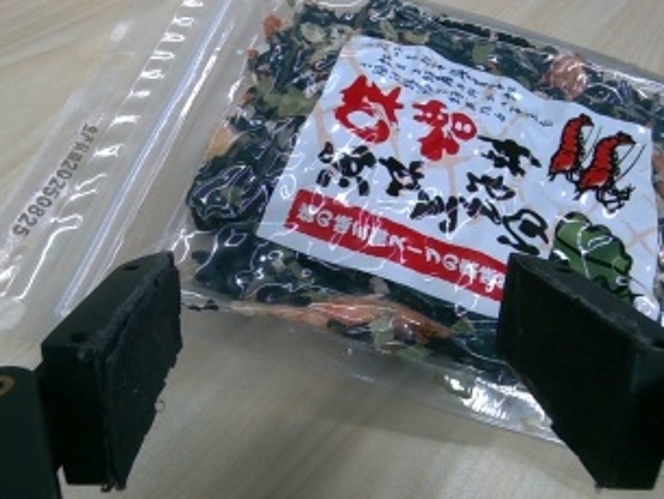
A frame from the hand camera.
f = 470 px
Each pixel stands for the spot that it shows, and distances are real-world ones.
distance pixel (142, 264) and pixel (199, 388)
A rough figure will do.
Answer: 2 in
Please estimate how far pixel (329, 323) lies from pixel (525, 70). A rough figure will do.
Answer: 5 in
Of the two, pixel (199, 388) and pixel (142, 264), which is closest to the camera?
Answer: pixel (142, 264)
